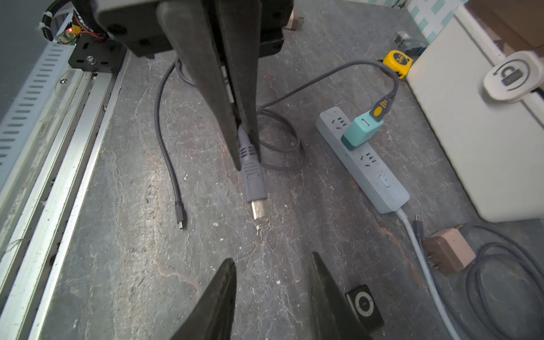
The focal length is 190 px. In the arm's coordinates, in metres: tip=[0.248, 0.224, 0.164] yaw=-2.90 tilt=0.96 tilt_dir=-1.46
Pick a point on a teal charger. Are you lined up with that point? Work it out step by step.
Teal charger: at (360, 129)
Where the gripper would land if lowered vertically: (245, 272)
Offset right in the image ≈ 0.139 m
Offset up in the image ≈ 0.162 m
Image right, in the arm's axes = (cos(yaw), sin(yaw)) = (cos(-2.90), sin(-2.90)) = (-0.971, -0.239)
Image up, in the arm's axes = (-sin(yaw), cos(yaw)) = (0.239, -0.971)
Move = offset right × image right + offset up × image up = 0.139 × (-0.971, -0.239) + 0.162 × (0.239, -0.971) = (-0.096, -0.191) m
Goal = tip + move = (0.248, 0.224) + (-0.096, -0.191) = (0.152, 0.033) m
Distance to move = √((-0.096)² + (-0.191)²) = 0.214 m
Lined up (within 0.02 m)? 0.214 ≥ 0.02, so no
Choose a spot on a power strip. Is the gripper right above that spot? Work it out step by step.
Power strip: at (383, 182)
Where the gripper would land if lowered vertically: (245, 272)
Offset right in the image ≈ 0.190 m
Offset up in the image ≈ 0.111 m
Image right, in the arm's axes = (cos(yaw), sin(yaw)) = (cos(-2.90), sin(-2.90)) = (-0.971, -0.239)
Image up, in the arm's axes = (-sin(yaw), cos(yaw)) = (0.239, -0.971)
Move = offset right × image right + offset up × image up = 0.190 × (-0.971, -0.239) + 0.111 × (0.239, -0.971) = (-0.158, -0.153) m
Goal = tip + move = (0.248, 0.224) + (-0.158, -0.153) = (0.090, 0.071) m
Distance to move = √((-0.158)² + (-0.153)²) = 0.220 m
Lined up (within 0.02 m)? 0.220 ≥ 0.02, so no
